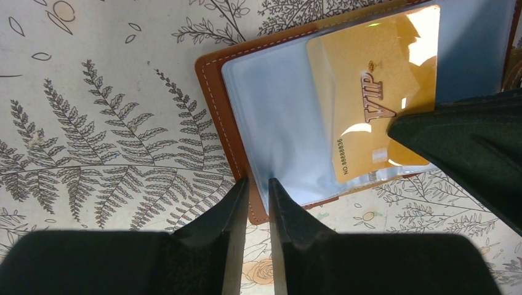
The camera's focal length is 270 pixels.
> After a quarter turn to the right, which edge would the gold VIP credit card at pixel (369, 104) be closer to, the bottom or top?
Bottom.
> If the gripper pulled the gold VIP credit card at pixel (369, 104) sideways toward itself, which way would the gold VIP credit card at pixel (369, 104) slide, left or right, from the camera's view?
Left.
